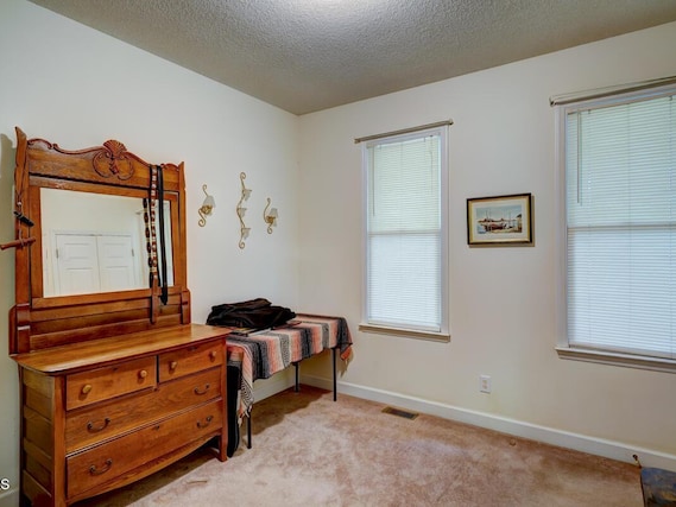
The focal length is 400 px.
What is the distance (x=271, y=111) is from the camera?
370cm

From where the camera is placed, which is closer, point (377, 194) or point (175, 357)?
point (175, 357)

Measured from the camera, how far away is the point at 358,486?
7.32 feet

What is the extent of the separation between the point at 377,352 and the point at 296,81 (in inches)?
92.2

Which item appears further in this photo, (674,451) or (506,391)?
(506,391)

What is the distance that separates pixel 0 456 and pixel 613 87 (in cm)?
400

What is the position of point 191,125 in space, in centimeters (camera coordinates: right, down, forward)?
(-109, -96, 301)

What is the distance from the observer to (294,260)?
396 centimetres

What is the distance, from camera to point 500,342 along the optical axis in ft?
9.43

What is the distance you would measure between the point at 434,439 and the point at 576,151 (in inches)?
85.4

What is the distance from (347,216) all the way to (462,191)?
1081 mm

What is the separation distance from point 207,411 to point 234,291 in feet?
3.62

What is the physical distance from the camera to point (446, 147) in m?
3.08

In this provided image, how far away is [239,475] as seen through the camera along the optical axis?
2348 mm

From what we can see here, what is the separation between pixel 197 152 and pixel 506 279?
2.47m

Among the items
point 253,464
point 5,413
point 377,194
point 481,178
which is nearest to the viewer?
point 5,413

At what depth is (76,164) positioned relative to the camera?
7.60 ft

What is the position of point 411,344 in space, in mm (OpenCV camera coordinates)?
(613, 759, 3300)

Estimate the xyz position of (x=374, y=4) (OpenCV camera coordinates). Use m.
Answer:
(0.20, -1.35, 2.15)

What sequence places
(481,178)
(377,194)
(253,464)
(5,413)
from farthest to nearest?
(377,194)
(481,178)
(253,464)
(5,413)

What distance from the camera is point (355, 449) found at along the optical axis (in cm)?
263

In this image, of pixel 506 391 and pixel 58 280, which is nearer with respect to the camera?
pixel 58 280

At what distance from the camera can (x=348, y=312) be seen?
3676 millimetres
